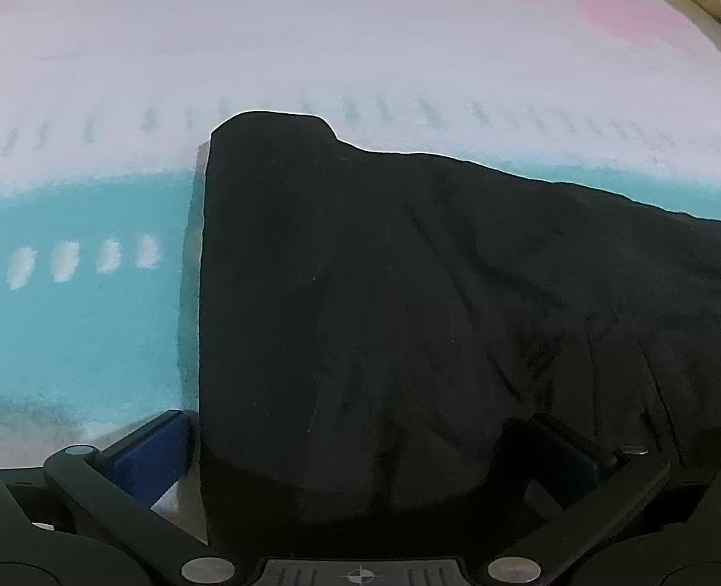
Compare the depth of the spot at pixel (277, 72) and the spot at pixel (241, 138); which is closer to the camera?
Of the spot at pixel (277, 72) and the spot at pixel (241, 138), the shallower in depth is the spot at pixel (241, 138).
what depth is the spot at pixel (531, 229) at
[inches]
From the lens, the spot at pixel (531, 229) is about 7.4 inches away.
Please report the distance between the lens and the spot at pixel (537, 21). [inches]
Measured from the camera, the spot at pixel (537, 21) is 14.4 inches away.
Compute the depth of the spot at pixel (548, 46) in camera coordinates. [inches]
The spot at pixel (548, 46) sits 13.3 inches from the camera.
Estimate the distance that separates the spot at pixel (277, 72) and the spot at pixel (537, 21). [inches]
distance from the spot at pixel (277, 72) to the spot at pixel (537, 21) is roughly 9.3 inches
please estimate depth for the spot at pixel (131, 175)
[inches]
The spot at pixel (131, 175) sits 8.0 inches from the camera.
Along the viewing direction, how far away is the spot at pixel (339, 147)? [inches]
The distance from the camera to the spot at pixel (339, 147) comes out to 7.5 inches.
